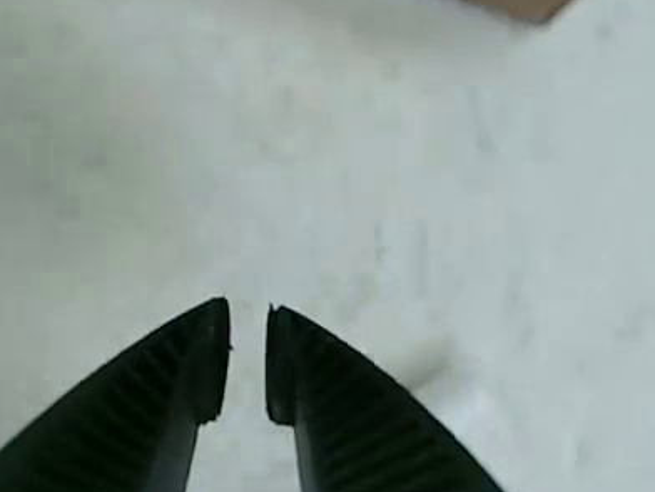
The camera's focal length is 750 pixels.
Where along the depth axis is the surface at (192, 226), counting from the camera?
[A] 21.7 cm
[B] 9.9 cm
A
Estimate the camera's range to the surface at (226, 472).
[A] 35.8 cm
[B] 21.0 cm
B
Let me know the depth of the surface at (634, 76).
[A] 5.6 cm
[B] 9.0 cm
[C] 23.3 cm
[D] 14.5 cm
C
Tell me how far into the scene the surface at (198, 261) sits, measured from the camera.
[A] 10.3 cm
[B] 14.9 cm
[C] 21.6 cm
[D] 7.1 cm
C
From the surface at (192, 226), how far is the surface at (328, 12)?
[A] 7.7 cm
[B] 11.0 cm
A
Give the depth of the surface at (368, 158) relative to the camera.
[A] 22.4 cm
[B] 47.5 cm
A
The surface at (328, 12) — depth?
[A] 15.2 cm
[B] 22.8 cm
B
Given 10 cm, is the surface at (176, 27) nearer the camera than that?
[A] No
[B] Yes
A
